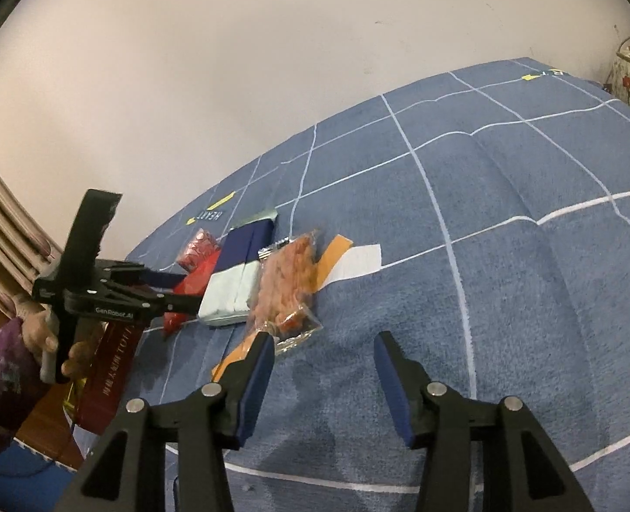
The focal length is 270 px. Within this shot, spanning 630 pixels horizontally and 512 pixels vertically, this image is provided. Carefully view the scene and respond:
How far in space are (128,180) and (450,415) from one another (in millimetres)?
773

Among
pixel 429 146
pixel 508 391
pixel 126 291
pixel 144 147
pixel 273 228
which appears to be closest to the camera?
pixel 508 391

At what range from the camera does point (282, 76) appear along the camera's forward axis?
380 millimetres

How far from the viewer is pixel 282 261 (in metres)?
0.184

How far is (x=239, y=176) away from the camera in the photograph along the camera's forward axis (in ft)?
1.601

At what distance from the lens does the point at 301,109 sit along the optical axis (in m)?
0.422

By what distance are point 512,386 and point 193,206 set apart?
2.057 feet

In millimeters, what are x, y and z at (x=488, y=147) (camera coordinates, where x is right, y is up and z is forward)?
(138, 89, 169)

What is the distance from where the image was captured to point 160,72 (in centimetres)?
36.3

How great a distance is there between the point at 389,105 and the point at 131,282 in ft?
1.329

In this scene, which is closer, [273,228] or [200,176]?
[273,228]

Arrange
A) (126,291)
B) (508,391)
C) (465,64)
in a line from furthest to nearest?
(465,64) > (126,291) > (508,391)

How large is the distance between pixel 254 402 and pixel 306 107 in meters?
0.460

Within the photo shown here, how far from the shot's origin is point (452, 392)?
0.223 ft

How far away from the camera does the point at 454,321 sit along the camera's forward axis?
10.8 cm

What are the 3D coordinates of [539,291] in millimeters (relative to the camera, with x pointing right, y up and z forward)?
(102, -15, 89)

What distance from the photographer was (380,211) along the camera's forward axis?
190 mm

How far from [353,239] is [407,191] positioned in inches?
2.19

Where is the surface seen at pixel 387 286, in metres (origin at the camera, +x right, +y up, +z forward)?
(0.040, -0.017, 0.143)

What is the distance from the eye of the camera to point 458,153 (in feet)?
0.604

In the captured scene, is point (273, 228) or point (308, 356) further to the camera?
point (273, 228)

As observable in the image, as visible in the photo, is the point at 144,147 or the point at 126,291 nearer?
the point at 126,291

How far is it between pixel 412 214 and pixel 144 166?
2.070 feet
